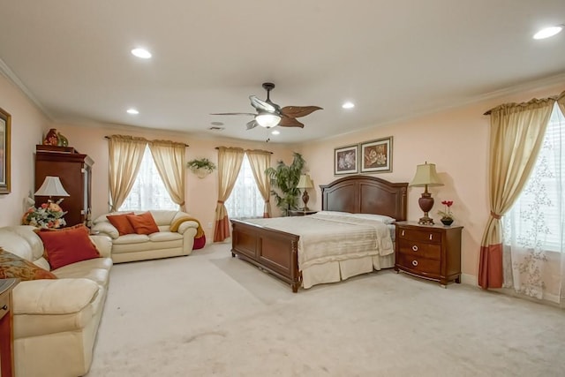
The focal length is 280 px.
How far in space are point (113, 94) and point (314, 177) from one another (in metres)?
4.71

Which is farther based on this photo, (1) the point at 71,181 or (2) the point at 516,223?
(1) the point at 71,181

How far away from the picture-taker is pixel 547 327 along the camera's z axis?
2.66 metres

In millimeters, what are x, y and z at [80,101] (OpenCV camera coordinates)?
(-3016, -1294, 4164)

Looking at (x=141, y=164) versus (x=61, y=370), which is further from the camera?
(x=141, y=164)

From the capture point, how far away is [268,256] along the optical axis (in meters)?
4.23

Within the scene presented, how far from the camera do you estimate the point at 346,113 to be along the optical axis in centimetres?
471

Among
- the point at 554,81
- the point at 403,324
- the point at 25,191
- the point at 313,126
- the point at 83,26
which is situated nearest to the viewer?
the point at 83,26

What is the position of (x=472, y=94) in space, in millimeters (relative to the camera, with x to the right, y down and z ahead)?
(2541, -1261, 3719)

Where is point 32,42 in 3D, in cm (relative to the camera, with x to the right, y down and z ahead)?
(-224, -130, 249)

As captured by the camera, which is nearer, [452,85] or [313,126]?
[452,85]

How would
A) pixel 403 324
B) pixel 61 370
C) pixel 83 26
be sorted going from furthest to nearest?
pixel 403 324, pixel 83 26, pixel 61 370

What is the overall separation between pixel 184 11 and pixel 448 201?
4.07 metres

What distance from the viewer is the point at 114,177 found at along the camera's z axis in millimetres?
5570

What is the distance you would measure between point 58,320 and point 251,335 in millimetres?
1432

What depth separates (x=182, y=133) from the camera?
6.32 m

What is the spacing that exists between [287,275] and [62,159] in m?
3.80

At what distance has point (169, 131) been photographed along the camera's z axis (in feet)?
20.2

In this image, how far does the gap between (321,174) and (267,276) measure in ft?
11.3

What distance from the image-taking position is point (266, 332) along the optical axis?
256 centimetres

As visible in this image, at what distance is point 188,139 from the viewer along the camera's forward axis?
6.44 m

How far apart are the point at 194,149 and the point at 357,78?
4.39 metres

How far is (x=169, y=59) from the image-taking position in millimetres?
2789
